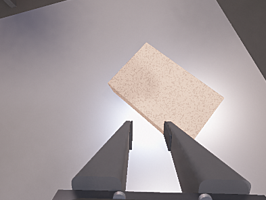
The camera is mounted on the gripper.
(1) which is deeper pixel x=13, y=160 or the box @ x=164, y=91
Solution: pixel x=13, y=160
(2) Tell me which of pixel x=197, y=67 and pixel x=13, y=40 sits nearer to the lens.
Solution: pixel x=197, y=67
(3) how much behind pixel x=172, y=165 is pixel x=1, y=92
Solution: ~5.0 centimetres
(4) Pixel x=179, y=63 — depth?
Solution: ~28.1 centimetres
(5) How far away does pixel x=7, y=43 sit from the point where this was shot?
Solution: ~31.9 centimetres
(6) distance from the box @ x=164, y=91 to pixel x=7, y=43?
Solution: ~36.5 centimetres
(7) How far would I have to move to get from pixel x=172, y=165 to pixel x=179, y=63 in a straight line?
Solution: ~19.1 centimetres
